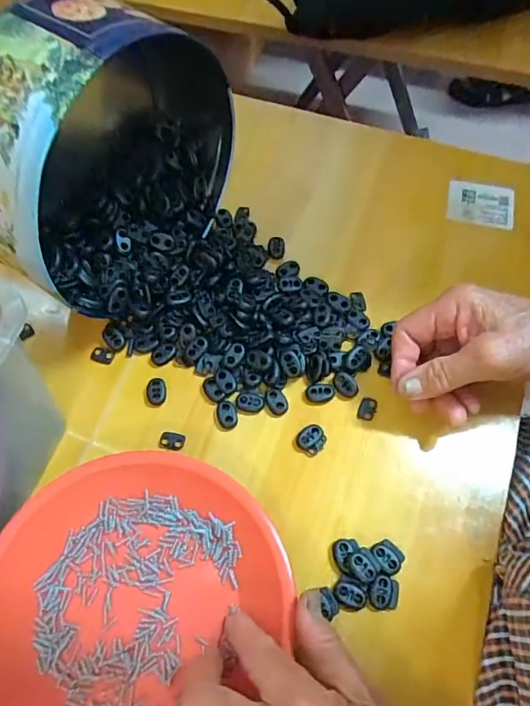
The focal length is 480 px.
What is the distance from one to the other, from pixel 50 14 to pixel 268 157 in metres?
0.28

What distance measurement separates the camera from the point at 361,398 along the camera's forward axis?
36.9cm

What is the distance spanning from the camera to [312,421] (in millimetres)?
360

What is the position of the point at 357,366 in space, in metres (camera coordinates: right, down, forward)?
(0.071, 0.011, 0.373)

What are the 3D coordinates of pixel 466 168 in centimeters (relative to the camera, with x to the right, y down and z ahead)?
(21.6, -19.7, 53.9)

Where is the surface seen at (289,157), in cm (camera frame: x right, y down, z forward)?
(2.5, -19.9, 50.9)

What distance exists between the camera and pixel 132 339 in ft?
1.27

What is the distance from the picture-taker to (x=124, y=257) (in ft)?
1.27

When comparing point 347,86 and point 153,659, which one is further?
point 347,86

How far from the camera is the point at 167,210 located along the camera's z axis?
40.4cm

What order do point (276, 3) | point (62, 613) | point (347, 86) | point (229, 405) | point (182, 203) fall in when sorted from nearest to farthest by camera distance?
point (62, 613)
point (229, 405)
point (182, 203)
point (276, 3)
point (347, 86)

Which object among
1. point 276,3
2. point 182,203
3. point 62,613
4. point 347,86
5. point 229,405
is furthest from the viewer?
point 347,86

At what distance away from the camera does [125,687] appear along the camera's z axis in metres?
0.28

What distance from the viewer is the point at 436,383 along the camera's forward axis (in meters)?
0.32

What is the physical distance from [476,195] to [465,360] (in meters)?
0.22

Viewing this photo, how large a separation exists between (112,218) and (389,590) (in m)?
0.34

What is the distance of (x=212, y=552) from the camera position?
0.31 meters

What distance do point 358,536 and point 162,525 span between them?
0.442 feet

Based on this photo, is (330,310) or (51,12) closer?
(51,12)

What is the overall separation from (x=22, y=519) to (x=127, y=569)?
0.08m

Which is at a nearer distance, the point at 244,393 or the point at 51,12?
the point at 51,12

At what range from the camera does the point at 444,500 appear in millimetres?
341

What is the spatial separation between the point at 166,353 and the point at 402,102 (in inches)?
35.80
